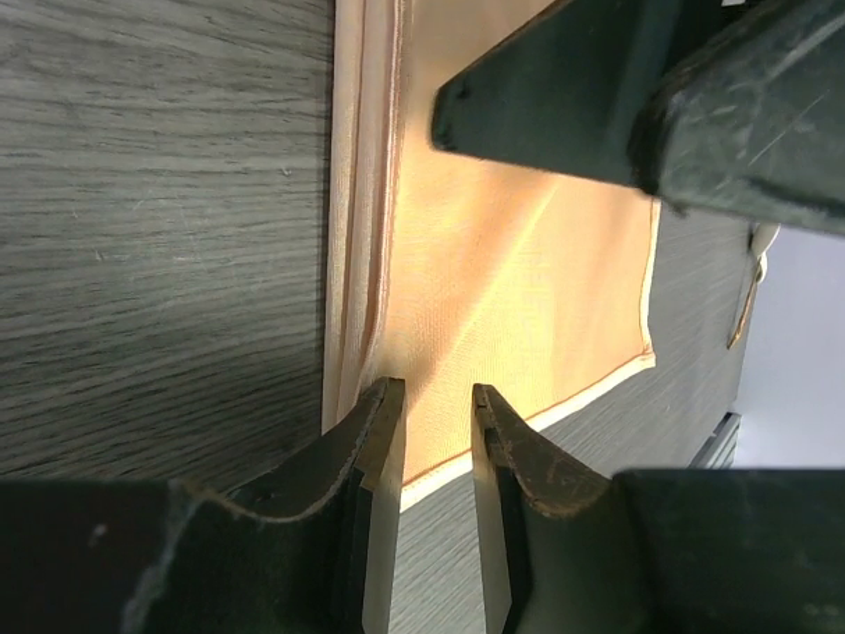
> Need the left-right offset of the cloth seen at <503, 275> wrt the fingertips.
A: 2.3 cm right
B: 2.3 cm left
A
> tcp to the cloth seen at <503, 275> along the approach axis, how far
A: 18.9 cm
B: 10.0 cm
C: 5.3 cm
D: 2.8 cm
C
